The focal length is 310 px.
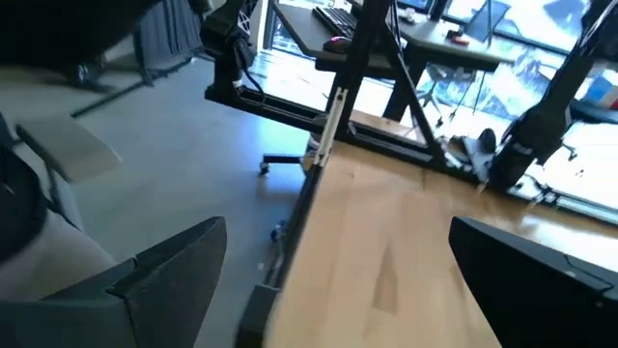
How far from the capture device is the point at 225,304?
1.19m

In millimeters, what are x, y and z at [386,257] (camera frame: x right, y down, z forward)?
(97, 112, 422)

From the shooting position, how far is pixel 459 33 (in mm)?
1180

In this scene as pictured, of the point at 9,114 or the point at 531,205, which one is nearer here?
the point at 531,205

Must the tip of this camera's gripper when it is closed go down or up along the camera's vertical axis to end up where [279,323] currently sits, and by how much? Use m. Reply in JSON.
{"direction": "down", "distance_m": 0.132}

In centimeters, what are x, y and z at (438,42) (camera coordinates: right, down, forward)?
(41.3, -44.1, 103.4)

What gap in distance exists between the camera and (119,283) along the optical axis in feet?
0.20

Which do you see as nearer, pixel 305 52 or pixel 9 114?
pixel 305 52

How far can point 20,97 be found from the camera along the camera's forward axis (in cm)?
188.1

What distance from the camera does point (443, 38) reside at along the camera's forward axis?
3.659ft

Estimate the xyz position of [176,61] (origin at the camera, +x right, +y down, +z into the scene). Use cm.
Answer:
(-126.9, -103.3, 283.3)

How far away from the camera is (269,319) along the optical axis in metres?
0.26

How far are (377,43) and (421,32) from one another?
2.248 feet

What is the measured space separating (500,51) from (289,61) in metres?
2.62

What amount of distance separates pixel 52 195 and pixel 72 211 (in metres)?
0.06

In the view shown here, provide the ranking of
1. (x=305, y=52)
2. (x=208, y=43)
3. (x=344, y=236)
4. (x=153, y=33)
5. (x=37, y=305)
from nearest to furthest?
(x=37, y=305) < (x=344, y=236) < (x=208, y=43) < (x=305, y=52) < (x=153, y=33)

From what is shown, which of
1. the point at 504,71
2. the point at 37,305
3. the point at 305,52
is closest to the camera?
the point at 37,305

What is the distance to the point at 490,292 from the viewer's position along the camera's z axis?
3.42 inches

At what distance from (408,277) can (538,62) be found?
3.63 meters

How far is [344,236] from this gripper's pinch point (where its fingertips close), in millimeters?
333

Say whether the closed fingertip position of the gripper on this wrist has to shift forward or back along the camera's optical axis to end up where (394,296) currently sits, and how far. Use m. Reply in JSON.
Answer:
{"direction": "forward", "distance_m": 0.266}

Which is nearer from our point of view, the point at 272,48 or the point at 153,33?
the point at 153,33

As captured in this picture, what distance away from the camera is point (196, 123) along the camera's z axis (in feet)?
6.94

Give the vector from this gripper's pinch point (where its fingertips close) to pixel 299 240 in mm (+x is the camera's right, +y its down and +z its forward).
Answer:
(-30, 67, 299)

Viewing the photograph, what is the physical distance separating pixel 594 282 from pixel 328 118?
528 millimetres

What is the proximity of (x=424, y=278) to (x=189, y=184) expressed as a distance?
4.818 ft

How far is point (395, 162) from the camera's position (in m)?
0.63
